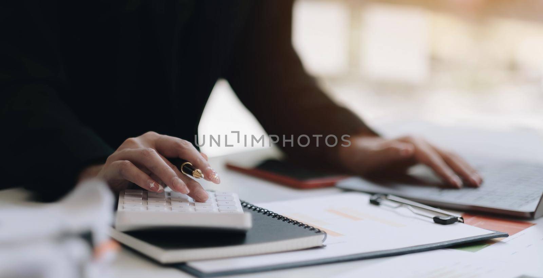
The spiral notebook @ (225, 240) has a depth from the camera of sixty centimetres.
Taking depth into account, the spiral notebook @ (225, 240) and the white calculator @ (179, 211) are five centimetres apart.
